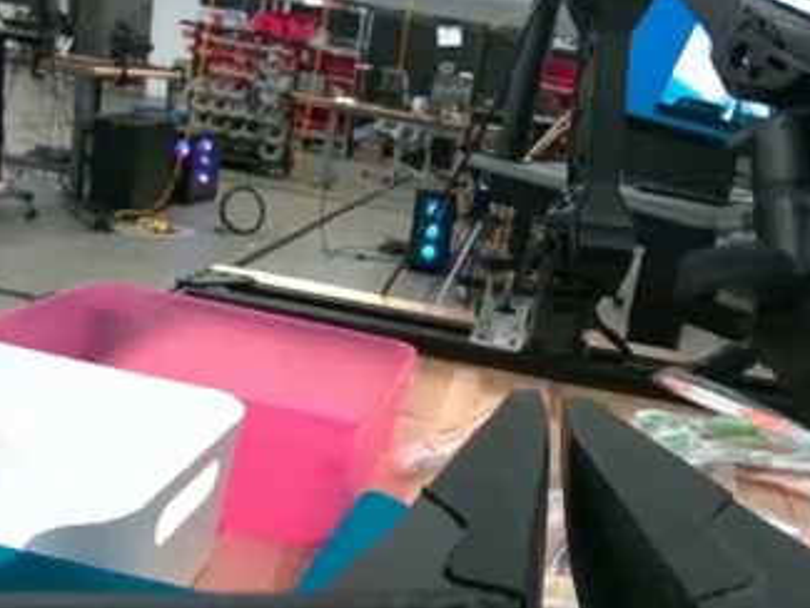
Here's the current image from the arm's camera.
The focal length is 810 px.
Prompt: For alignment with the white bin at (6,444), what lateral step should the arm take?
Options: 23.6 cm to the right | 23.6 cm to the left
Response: 23.6 cm to the left

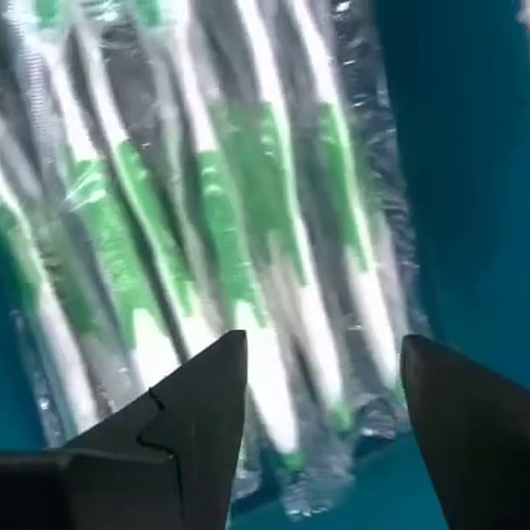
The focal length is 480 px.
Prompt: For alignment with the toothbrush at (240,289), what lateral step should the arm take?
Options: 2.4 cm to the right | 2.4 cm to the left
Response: 2.4 cm to the left

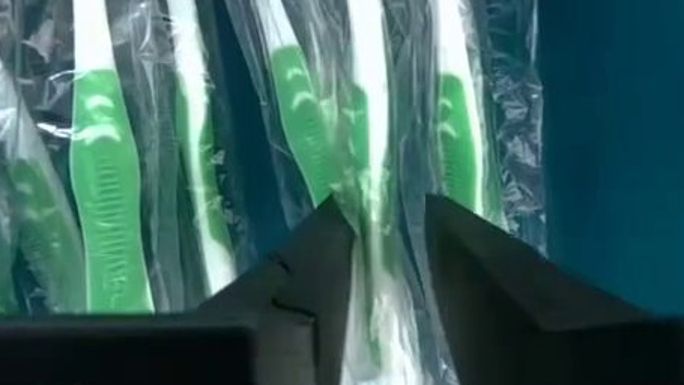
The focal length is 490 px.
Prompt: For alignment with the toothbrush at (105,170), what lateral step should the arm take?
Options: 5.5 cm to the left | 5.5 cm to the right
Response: 5.5 cm to the left

